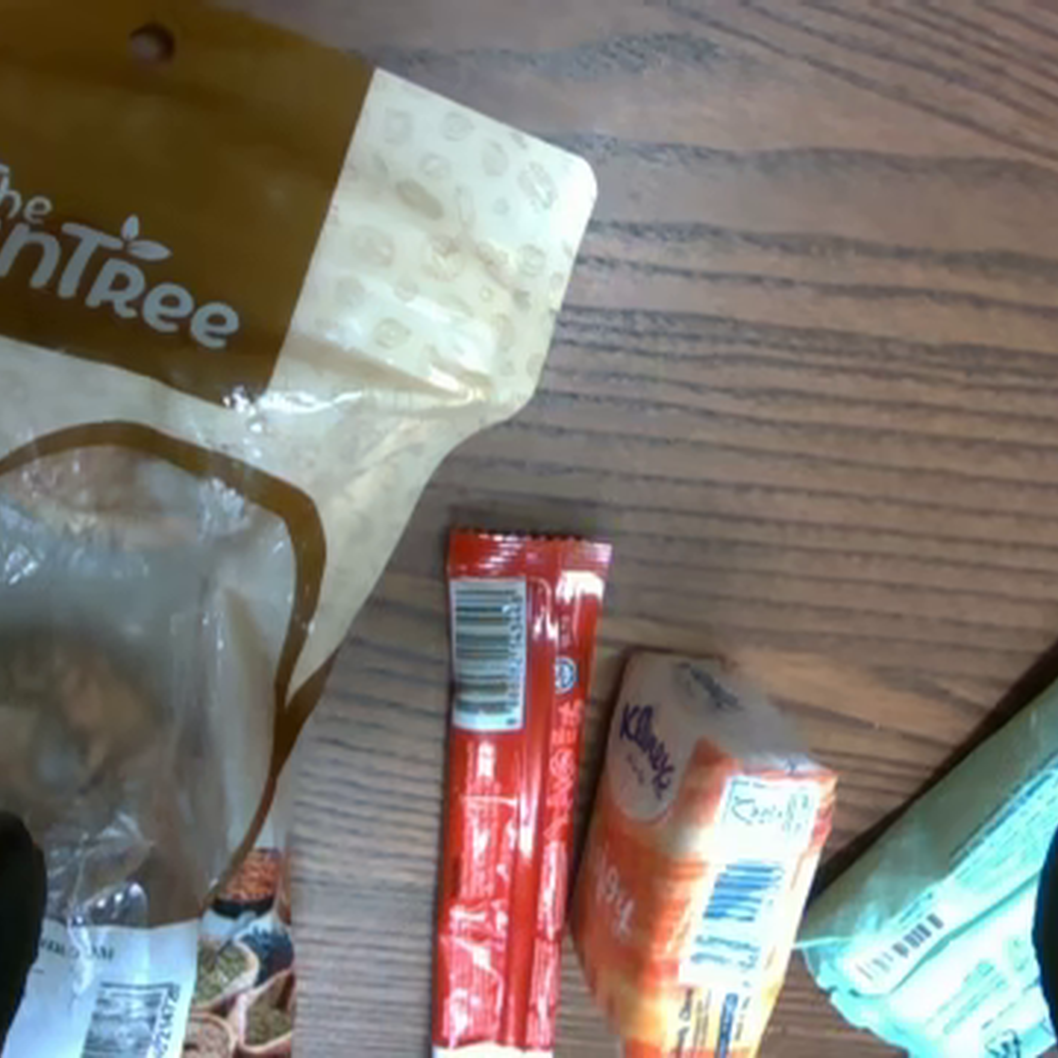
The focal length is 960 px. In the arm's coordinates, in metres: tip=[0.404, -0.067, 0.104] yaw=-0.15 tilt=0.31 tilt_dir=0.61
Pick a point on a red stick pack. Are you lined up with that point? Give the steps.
Red stick pack: at (521, 577)
Spot straight below the gripper: (402, 568)
Gap right in the picture ≈ 0.023 m
Gap up in the picture ≈ -0.001 m
Picture right, in the arm's axes = (cos(yaw), sin(yaw)) = (cos(-0.15), sin(-0.15)) = (0.989, -0.149)
Picture up, in the arm's axes = (-sin(yaw), cos(yaw)) = (0.149, 0.989)
Move = gap right × picture right + gap up × picture up = 0.023 × (0.989, -0.149) + (-0.001) × (0.149, 0.989) = (0.023, -0.004) m
Target = tip + move = (0.404, -0.067) + (0.023, -0.004) = (0.427, -0.071) m
Distance to move = √(0.023² + (-0.004)²) = 0.023 m
Lined up (within 0.02 m)? 0.023 ≥ 0.02, so no
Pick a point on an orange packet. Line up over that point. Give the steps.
Orange packet: at (712, 812)
Spot straight below the gripper: (402, 568)
Gap right in the picture ≈ 0.048 m
Gap up in the picture ≈ -0.033 m
Picture right, in the arm's axes = (cos(yaw), sin(yaw)) = (cos(-0.15), sin(-0.15)) = (0.989, -0.149)
Picture up, in the arm's axes = (-sin(yaw), cos(yaw)) = (0.149, 0.989)
Move = gap right × picture right + gap up × picture up = 0.048 × (0.989, -0.149) + (-0.033) × (0.149, 0.989) = (0.043, -0.040) m
Target = tip + move = (0.404, -0.067) + (0.043, -0.040) = (0.447, -0.107) m
Distance to move = √(0.043² + (-0.040)²) = 0.059 m
Lined up already (within 0.02 m)? 0.059 ≥ 0.02, so no
